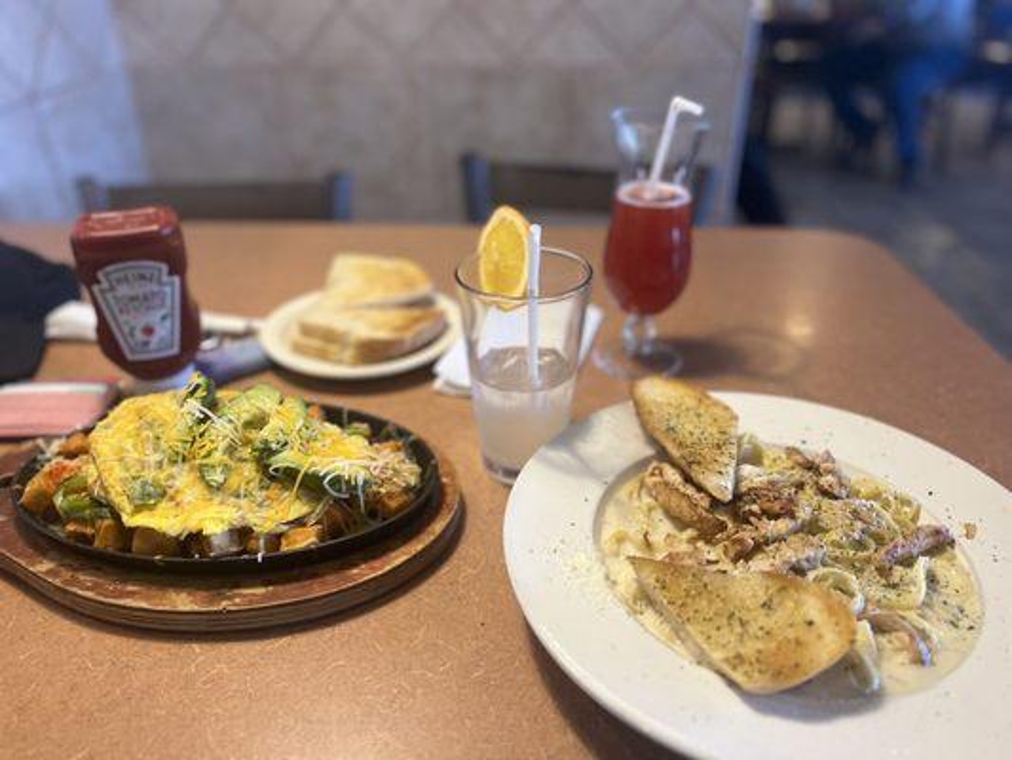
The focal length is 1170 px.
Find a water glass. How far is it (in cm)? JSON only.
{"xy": [521, 369], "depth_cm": 74.6}
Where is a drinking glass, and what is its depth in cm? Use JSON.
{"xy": [646, 244], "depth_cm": 85.5}
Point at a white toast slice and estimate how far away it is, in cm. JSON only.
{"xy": [750, 622], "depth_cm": 58.7}
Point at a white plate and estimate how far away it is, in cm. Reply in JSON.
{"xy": [337, 371], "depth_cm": 85.4}
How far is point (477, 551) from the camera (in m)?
0.693
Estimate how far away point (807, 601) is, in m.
0.587
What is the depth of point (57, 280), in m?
0.952
